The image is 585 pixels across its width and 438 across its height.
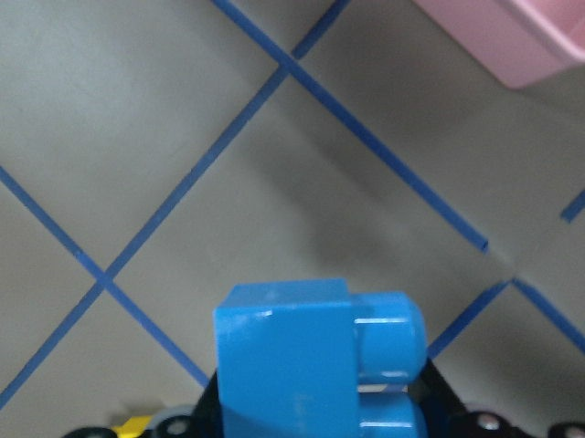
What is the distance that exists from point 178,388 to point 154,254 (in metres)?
0.119

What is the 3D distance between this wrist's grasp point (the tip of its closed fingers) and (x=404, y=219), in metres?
0.202

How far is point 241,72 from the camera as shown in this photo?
34.8cm

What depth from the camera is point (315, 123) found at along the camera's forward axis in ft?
1.126

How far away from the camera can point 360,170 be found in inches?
13.42

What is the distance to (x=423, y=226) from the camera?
1.106ft

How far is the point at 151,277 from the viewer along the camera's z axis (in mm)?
366

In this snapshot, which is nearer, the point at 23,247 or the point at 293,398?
the point at 293,398

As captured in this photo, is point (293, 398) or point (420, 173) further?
point (420, 173)

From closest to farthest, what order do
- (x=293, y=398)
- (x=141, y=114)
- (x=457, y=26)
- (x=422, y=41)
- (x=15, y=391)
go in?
1. (x=293, y=398)
2. (x=457, y=26)
3. (x=422, y=41)
4. (x=141, y=114)
5. (x=15, y=391)

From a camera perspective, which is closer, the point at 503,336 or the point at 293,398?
the point at 293,398

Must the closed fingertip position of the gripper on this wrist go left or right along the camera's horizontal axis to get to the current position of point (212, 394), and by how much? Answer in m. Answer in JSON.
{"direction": "left", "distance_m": 0.036}

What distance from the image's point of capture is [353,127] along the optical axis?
340 mm

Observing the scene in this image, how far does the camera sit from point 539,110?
32.2cm

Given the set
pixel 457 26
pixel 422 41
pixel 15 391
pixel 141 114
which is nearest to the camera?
pixel 457 26

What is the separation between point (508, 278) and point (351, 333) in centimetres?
26.2

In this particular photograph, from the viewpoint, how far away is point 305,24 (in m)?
0.341

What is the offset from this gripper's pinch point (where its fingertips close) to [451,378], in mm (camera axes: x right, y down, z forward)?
(113, 69, 180)

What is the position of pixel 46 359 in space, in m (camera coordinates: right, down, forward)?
(-0.224, 0.125, 0.381)

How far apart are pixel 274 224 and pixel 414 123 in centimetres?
13.8

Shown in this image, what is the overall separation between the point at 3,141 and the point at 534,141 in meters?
0.445

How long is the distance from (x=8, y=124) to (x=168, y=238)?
0.177m

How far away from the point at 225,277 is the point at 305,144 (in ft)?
0.427

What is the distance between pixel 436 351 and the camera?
0.340 m

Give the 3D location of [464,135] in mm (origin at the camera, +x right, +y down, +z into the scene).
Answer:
(132, -66, 330)

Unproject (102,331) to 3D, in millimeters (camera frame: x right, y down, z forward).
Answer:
(-169, 98, 373)

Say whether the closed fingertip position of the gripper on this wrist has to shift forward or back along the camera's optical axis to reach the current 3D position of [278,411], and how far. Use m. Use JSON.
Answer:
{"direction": "back", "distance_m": 0.042}
